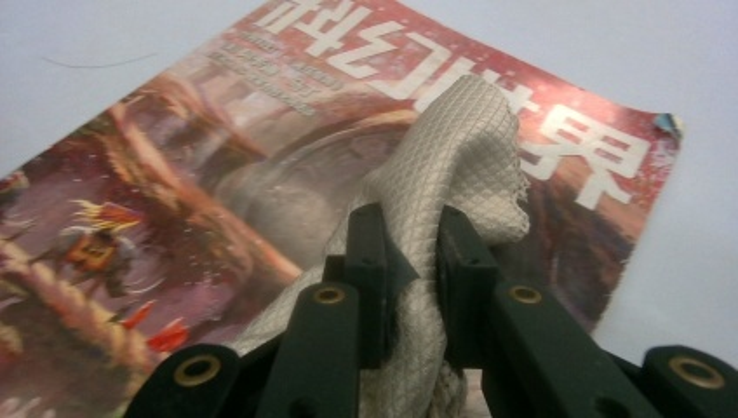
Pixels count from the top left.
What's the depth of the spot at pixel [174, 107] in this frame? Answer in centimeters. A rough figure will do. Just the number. 15
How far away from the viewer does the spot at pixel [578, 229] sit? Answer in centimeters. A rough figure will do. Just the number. 12
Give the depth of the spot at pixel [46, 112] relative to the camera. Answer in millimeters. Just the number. 156
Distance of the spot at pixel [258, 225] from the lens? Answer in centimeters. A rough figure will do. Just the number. 12
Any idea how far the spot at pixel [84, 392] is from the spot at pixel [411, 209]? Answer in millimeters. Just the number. 99
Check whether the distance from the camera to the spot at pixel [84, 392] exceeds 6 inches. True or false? false
